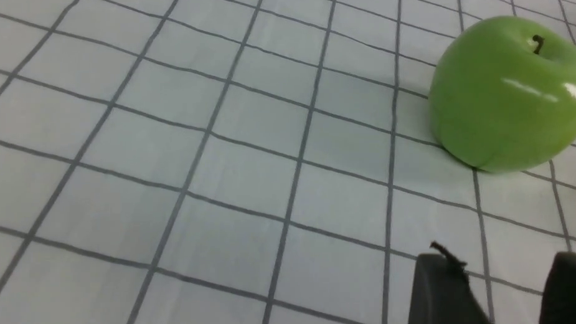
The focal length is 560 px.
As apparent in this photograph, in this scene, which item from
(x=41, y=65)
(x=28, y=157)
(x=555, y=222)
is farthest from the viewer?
(x=555, y=222)

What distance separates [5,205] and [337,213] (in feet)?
0.471

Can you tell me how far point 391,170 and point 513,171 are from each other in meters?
0.068

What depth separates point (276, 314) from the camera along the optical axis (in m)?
0.227

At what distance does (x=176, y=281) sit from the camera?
0.224m

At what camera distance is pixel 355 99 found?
328 millimetres

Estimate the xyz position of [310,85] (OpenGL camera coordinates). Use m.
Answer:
(0.013, 0.044, -0.325)

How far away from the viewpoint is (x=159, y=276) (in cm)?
22.4

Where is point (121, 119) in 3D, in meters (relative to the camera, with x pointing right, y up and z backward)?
(-0.080, 0.020, -0.271)

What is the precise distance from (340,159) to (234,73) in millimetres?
79

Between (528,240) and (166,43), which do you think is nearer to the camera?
(528,240)

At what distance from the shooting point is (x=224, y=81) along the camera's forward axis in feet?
1.011

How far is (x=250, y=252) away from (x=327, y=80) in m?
0.131

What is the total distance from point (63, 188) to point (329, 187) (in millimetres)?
122

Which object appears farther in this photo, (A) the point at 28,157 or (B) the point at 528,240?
(B) the point at 528,240

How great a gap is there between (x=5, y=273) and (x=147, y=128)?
92 mm

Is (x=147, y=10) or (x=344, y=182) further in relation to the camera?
(x=147, y=10)

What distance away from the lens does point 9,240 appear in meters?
0.217

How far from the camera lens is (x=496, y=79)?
0.274 meters

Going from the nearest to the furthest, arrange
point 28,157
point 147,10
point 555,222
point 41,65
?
point 28,157 < point 41,65 < point 555,222 < point 147,10

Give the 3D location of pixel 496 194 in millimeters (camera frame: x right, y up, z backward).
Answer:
(113, -18, -307)

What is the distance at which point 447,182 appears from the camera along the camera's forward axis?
0.303 metres

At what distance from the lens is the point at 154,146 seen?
0.266 metres
